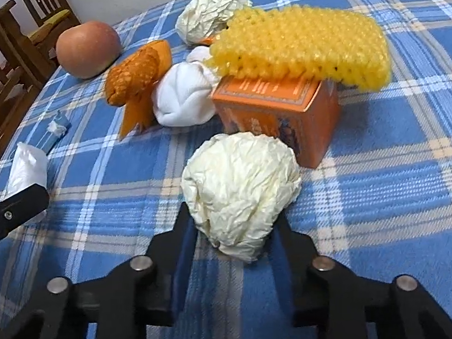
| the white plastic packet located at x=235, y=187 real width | 4 cm |
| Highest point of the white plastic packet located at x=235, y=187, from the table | 4 cm |
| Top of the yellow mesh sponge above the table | 6 cm |
